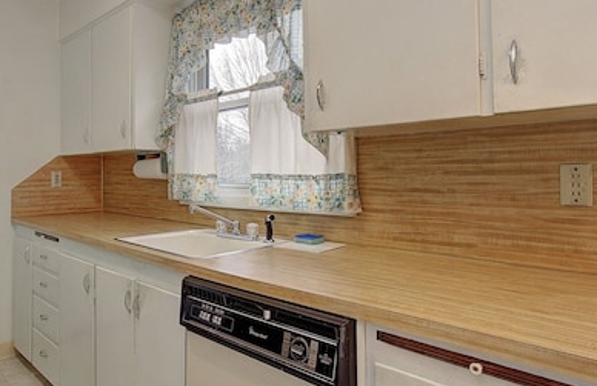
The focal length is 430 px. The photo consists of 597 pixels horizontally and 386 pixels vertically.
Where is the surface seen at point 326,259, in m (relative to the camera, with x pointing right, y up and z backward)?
(0.09, -0.22, -1.45)

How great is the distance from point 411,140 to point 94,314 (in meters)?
1.50

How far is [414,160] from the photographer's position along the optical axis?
156 centimetres

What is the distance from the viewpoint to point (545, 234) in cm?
132

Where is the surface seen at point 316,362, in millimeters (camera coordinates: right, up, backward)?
(35, -386, -1006)

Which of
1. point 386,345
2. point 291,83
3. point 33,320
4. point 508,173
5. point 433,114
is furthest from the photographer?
point 33,320

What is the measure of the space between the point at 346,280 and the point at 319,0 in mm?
881

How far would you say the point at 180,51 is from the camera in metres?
2.28

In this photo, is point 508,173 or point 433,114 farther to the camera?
point 508,173

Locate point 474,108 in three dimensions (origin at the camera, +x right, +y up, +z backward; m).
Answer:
(0.43, 0.21, -1.11)

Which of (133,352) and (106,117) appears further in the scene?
(106,117)

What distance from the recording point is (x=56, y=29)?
9.26ft

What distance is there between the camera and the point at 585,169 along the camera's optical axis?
4.12ft

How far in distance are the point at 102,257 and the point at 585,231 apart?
1.71 m

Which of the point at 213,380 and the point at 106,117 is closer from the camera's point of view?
the point at 213,380

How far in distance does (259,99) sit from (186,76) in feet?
1.79

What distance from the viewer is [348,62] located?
52.0 inches

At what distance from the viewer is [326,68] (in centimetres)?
137

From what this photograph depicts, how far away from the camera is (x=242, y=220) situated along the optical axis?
214cm

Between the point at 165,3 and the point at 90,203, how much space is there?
62.7 inches

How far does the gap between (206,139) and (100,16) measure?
1047 millimetres

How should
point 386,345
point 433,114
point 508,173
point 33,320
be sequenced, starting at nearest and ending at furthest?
point 386,345
point 433,114
point 508,173
point 33,320

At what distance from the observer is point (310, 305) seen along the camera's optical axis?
105cm
